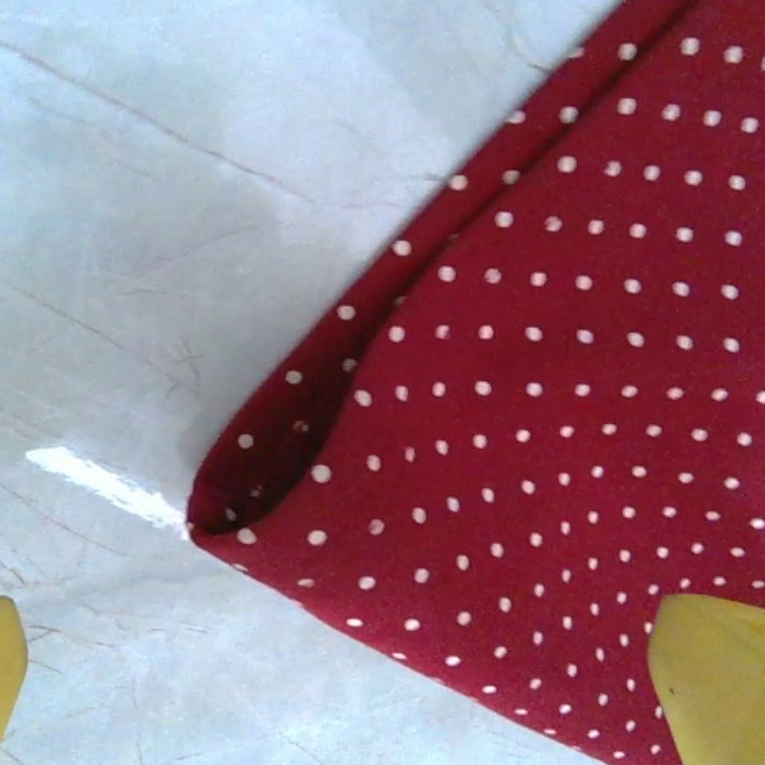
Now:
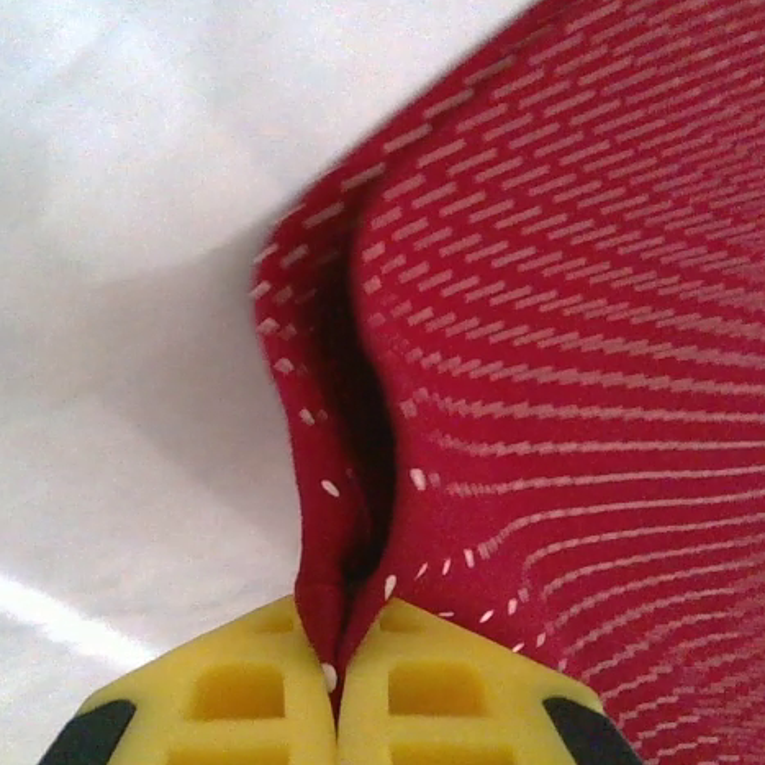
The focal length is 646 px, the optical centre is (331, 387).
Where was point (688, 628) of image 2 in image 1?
out of view
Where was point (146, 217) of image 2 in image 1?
[398, 43]
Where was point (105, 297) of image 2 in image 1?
[346, 156]
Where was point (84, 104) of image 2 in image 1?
out of view
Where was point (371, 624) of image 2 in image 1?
on the gripper
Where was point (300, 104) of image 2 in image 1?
out of view
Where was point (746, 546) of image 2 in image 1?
out of view
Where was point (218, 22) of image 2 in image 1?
out of view
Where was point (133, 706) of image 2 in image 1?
on the gripper
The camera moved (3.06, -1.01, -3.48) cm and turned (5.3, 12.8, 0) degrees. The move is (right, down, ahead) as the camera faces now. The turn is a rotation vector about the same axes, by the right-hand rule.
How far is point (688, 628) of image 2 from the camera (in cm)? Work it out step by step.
Same point in image 1: out of view, so can't triangulate
Depth ≈ 30.2 cm
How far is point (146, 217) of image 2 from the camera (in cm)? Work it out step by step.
Same point in image 1: (398, 43)
Lens distortion: small
Corrected for the turn = (398, 43) rotated by (-5.3, -12.8, 0) degrees = (253, 116)
Parallax in x = 253 - 146 = 107 px
Pixels from centre = 253 - 331 = -78 px
Depth = (focal length · move right - pixels from centre · move ahead) / parallax = (646 · 3.06 - (-78) · (-3.48)) / 107 = (1976.76 - 271.44) / 107 = 1705.32 / 107 = 15.9 cm
